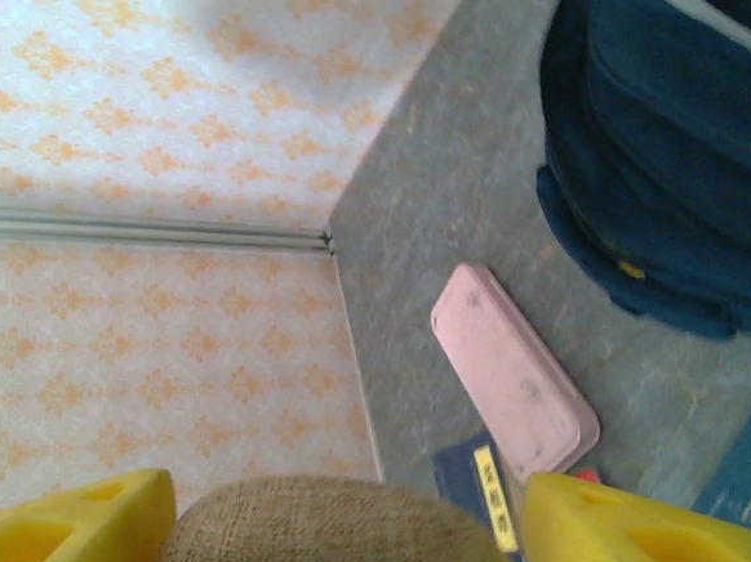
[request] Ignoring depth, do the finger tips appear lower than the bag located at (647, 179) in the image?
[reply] yes
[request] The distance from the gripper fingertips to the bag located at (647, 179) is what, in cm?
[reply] 28.0 cm
